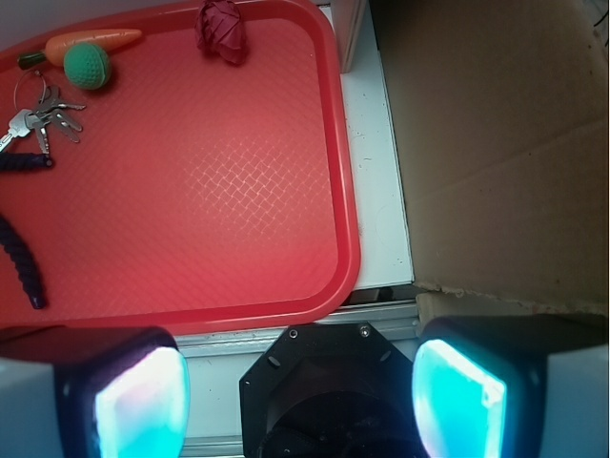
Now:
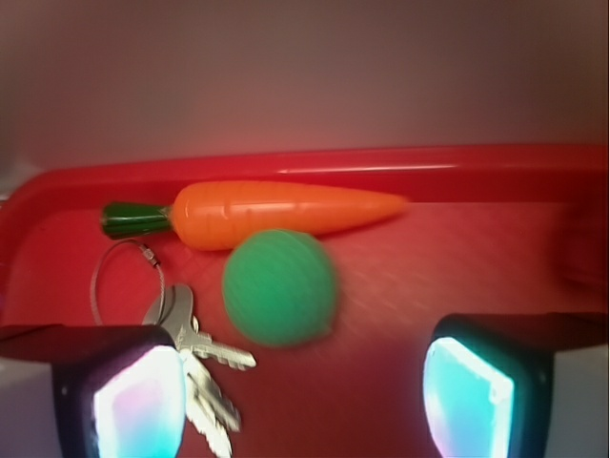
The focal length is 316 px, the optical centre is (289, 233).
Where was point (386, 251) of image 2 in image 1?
[137, 63]
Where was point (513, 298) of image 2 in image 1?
[191, 74]
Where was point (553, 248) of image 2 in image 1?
[210, 50]
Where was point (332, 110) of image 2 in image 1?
out of view
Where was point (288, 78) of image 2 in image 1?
out of view
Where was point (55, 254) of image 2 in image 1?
out of view
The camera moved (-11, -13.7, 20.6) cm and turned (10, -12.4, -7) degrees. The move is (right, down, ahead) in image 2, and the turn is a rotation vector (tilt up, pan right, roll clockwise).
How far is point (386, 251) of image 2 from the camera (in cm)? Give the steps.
In image 1: (137, 63)
Lens distortion: too large to triangulate
Depth by eye ≈ 15.1 cm
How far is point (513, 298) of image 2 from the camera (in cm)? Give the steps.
In image 1: (191, 74)
Lens distortion: too large to triangulate
Depth by eye ≈ 13.4 cm
